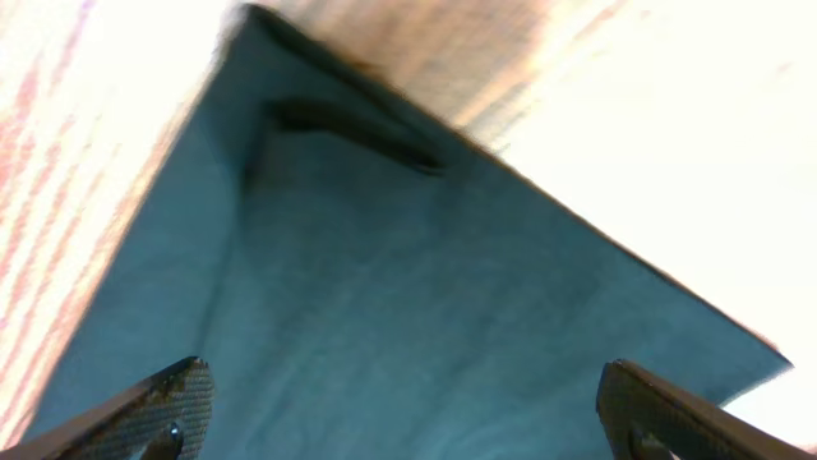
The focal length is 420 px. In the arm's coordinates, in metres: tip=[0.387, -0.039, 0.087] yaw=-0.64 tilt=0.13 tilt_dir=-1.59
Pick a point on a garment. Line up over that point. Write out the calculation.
Garment: pixel (406, 308)
Spot straight below the gripper: (389, 198)
Error right in the picture ~ 0.007 m
Error up in the picture ~ -0.061 m
Picture right, in the arm's axes = (cos(yaw), sin(yaw)) = (cos(-0.64), sin(-0.64)) = (0.802, -0.597)
Picture up, in the arm's axes = (-sin(yaw), cos(yaw)) = (0.597, 0.802)
Move = error right * picture right + error up * picture up = 0.007 * (0.802, -0.597) + (-0.061) * (0.597, 0.802) = (-0.031, -0.053) m
New position = tip + move = (0.387, -0.039) + (-0.031, -0.053) = (0.356, -0.092) m
Length of the move = sqrt((-0.031)**2 + (-0.053)**2) = 0.061 m
Already lined up (within 0.02 m)? 0.061 >= 0.02, so no
